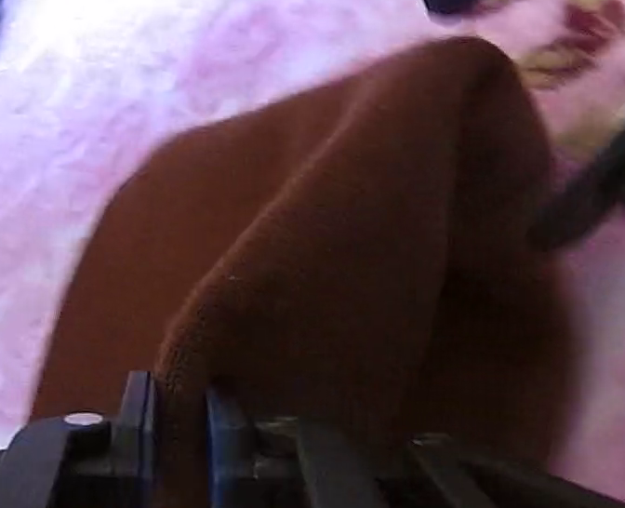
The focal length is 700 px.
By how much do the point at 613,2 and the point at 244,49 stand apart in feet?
0.74

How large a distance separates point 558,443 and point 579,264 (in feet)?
0.17

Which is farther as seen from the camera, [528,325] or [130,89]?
[130,89]

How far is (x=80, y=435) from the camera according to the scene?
0.313 ft

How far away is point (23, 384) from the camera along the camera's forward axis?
0.39 m

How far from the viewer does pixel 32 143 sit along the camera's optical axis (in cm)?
57.0

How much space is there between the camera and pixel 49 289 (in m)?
0.42

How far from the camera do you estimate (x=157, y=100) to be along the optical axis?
0.44m

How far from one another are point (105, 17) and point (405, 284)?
54.2 centimetres

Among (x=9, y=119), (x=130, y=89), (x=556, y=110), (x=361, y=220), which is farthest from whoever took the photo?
(x=9, y=119)

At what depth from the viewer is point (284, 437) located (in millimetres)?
101

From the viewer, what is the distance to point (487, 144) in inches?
7.53

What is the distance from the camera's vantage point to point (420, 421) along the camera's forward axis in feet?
0.62

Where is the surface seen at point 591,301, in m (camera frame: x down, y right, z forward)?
(0.014, 0.083, 0.191)

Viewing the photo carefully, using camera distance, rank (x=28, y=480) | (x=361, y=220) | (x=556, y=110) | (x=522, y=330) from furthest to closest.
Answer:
1. (x=556, y=110)
2. (x=522, y=330)
3. (x=361, y=220)
4. (x=28, y=480)

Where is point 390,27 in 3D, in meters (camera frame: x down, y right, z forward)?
(-0.104, 0.039, 0.309)

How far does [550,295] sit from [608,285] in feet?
0.06

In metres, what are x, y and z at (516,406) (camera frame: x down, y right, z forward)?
(0.042, 0.058, 0.185)

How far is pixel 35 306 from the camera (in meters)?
0.43

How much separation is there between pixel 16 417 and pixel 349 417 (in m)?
0.30

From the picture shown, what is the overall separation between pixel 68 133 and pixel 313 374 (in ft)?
1.44

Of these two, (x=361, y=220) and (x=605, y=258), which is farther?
(x=605, y=258)

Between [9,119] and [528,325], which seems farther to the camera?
[9,119]
